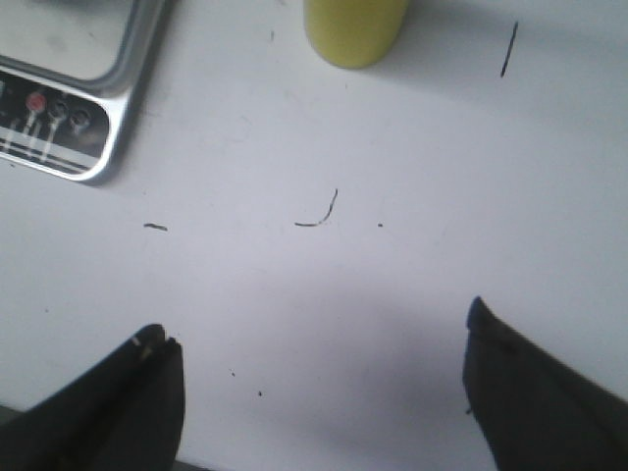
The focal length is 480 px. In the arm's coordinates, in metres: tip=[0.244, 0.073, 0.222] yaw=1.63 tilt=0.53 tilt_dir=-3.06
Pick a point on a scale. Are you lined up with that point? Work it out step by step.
Scale: pixel (73, 54)
Going straight down, the gripper lands at: (327, 324)
Offset right in the picture ≈ -0.146 m
Offset up in the picture ≈ 0.163 m
Picture right, in the arm's axes = (cos(yaw), sin(yaw)) = (cos(1.63), sin(1.63)) = (-0.059, 0.998)
Picture up, in the arm's axes = (-sin(yaw), cos(yaw)) = (-0.998, -0.059)
Move = offset right × picture right + offset up × picture up = -0.146 × (-0.059, 0.998) + 0.163 × (-0.998, -0.059) = (-0.154, -0.155) m
Goal = tip + move = (0.244, 0.073) + (-0.154, -0.155) = (0.090, -0.082) m
Length of the move = √((-0.154)² + (-0.155)²) = 0.218 m
Lined up (within 0.02 m)? 0.218 ≥ 0.02, so no
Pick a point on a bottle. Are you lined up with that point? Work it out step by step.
Bottle: pixel (351, 33)
Going straight down, the gripper lands at: (327, 324)
Offset right in the picture ≈ 0.019 m
Offset up in the picture ≈ 0.164 m
Picture right, in the arm's axes = (cos(yaw), sin(yaw)) = (cos(1.63), sin(1.63)) = (-0.059, 0.998)
Picture up, in the arm's axes = (-sin(yaw), cos(yaw)) = (-0.998, -0.059)
Move = offset right × picture right + offset up × picture up = 0.019 × (-0.059, 0.998) + 0.164 × (-0.998, -0.059) = (-0.165, 0.009) m
Goal = tip + move = (0.244, 0.073) + (-0.165, 0.009) = (0.079, 0.082) m
Length of the move = √((-0.165)² + 0.009²) = 0.165 m
Lined up (within 0.02 m)? 0.165 ≥ 0.02, so no
